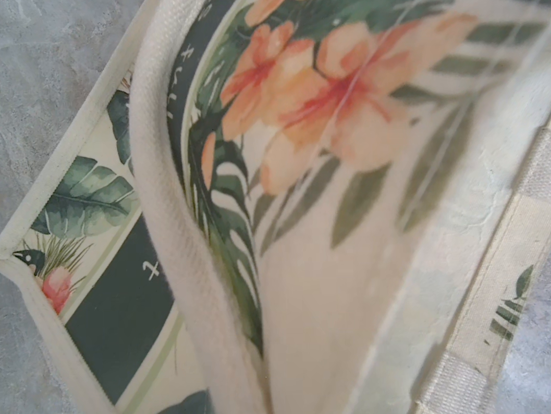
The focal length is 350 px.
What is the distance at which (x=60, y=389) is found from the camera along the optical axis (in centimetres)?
31.1

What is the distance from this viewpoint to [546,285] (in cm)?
29.2

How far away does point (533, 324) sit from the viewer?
28.9 cm

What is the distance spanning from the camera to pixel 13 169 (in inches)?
13.62

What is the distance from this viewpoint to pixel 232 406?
0.334 ft

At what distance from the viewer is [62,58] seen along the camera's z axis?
35.9 cm

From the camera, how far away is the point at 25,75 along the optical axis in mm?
360
